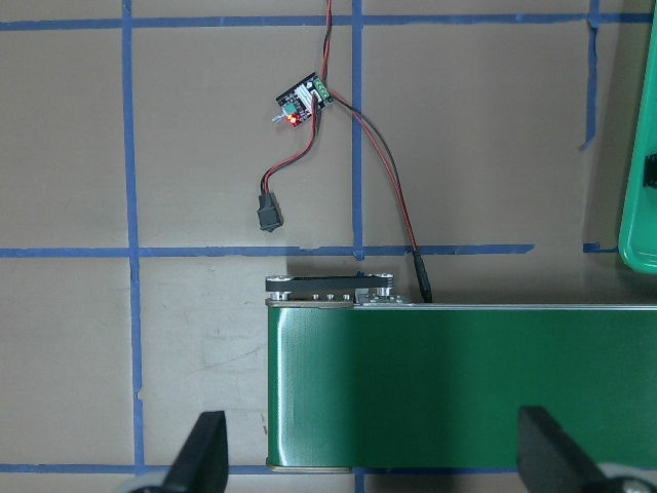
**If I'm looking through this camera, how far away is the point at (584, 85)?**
49.7 cm

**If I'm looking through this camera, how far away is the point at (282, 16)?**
50.0 cm

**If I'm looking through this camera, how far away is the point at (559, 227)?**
50.5 cm

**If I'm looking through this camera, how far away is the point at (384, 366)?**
43.7 cm

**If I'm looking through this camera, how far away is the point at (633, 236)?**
50.1 cm

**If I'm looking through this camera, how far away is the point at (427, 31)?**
49.7 cm

